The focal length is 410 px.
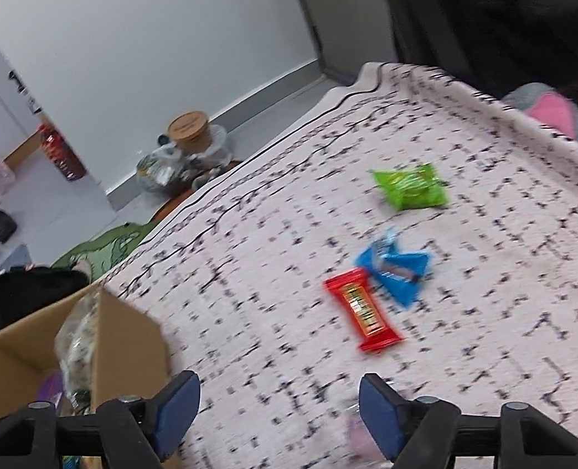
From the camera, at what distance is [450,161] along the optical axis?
0.363m

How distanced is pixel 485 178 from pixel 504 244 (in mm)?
69

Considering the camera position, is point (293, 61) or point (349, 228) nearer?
point (349, 228)

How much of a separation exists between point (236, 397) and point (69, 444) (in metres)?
0.234

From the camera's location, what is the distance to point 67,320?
26.7 cm

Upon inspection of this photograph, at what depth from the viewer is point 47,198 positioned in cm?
160.8

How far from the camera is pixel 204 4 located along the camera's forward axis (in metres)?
1.154

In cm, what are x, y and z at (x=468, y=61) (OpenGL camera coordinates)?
(17.2, 17.1, -35.0)

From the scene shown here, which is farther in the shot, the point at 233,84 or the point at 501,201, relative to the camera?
the point at 233,84

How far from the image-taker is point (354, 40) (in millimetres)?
1221

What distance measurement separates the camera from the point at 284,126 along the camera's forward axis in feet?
4.452

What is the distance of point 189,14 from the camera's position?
3.777 ft

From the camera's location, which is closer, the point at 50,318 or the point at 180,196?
the point at 50,318

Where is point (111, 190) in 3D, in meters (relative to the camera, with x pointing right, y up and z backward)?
(-0.599, 0.160, -1.313)

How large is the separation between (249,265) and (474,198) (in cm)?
20.8

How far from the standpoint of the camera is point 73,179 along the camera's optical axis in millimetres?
1575

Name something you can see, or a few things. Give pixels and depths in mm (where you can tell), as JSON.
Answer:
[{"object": "pink packet", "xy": [359, 431]}, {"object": "green packet", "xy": [412, 186], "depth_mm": 331}, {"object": "blue packet", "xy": [395, 270], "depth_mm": 294}, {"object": "red bar", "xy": [364, 312], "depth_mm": 289}, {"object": "box", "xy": [128, 340], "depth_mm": 280}]

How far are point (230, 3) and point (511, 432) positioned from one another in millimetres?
1398
